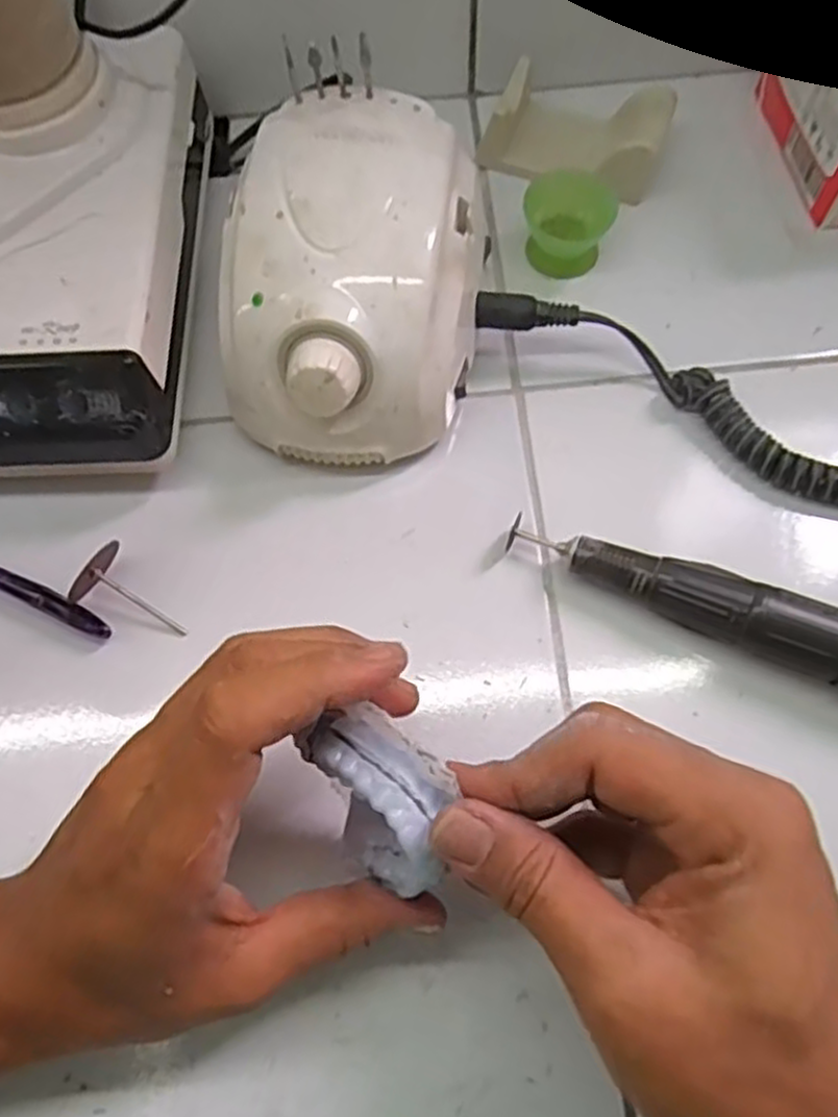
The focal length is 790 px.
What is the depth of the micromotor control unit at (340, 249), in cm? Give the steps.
Edge pixels: (364, 35), (302, 462)
Physical size ~ 18.8 cm
Apparent size = sqrt((364 - 302)**2 + (462 - 35)**2) = 431 px
Depth = focal length * physical size / apparent size = 790 * 18.8 / 431 = 34.5 cm
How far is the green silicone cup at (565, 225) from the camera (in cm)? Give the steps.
Edge pixels: (569, 171), (569, 279)
Physical size ~ 5.2 cm
Apparent size = 279 - 171 = 108 px
Depth = focal length * physical size / apparent size = 790 * 5.2 / 108 = 38.0 cm
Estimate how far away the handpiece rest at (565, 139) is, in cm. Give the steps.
Edge pixels: (494, 107), (664, 149)
Physical size ~ 8.9 cm
Apparent size = sqrt((664 - 494)**2 + (149 - 107)**2) = 175 px
Depth = focal length * physical size / apparent size = 790 * 8.9 / 175 = 40.2 cm
